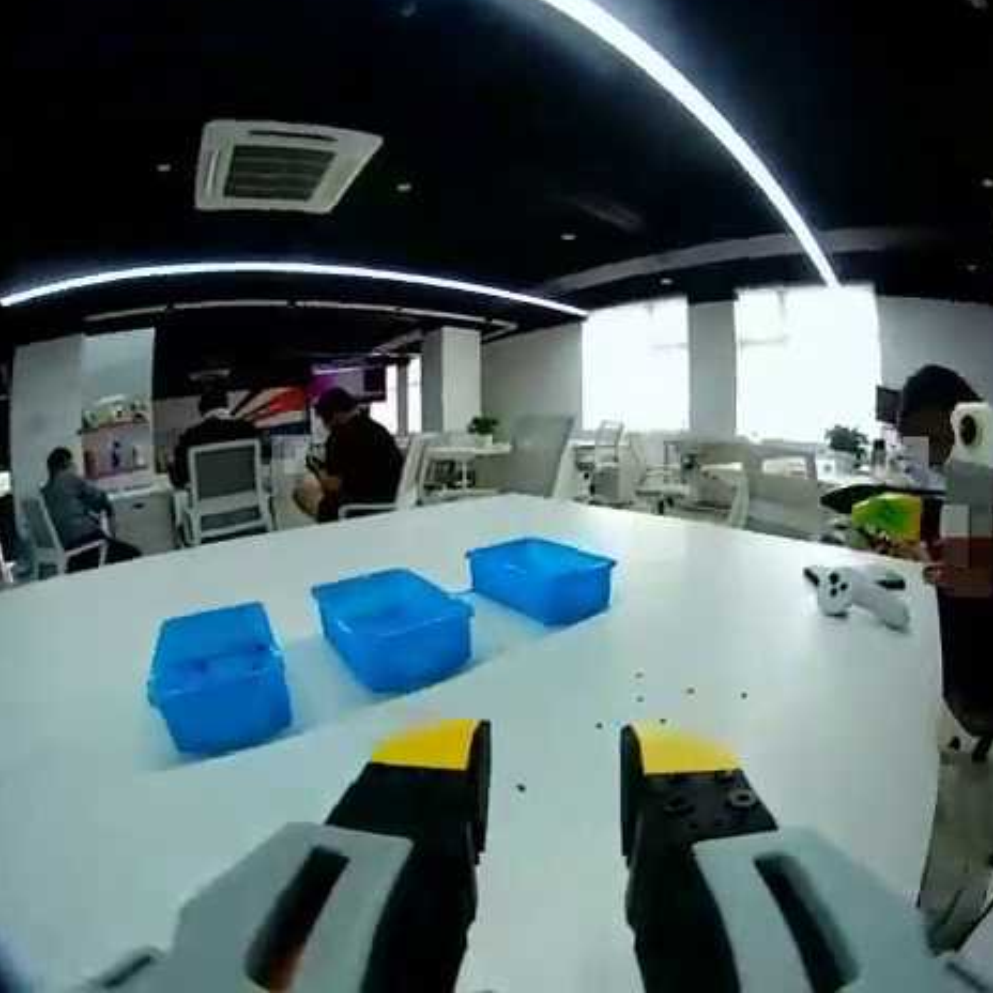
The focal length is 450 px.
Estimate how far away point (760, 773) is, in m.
0.244
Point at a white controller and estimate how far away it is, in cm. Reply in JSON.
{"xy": [839, 587], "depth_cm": 47.6}
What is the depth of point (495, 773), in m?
0.264
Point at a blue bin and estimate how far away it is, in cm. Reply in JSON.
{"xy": [548, 581], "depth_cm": 48.5}
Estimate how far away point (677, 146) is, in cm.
197.2
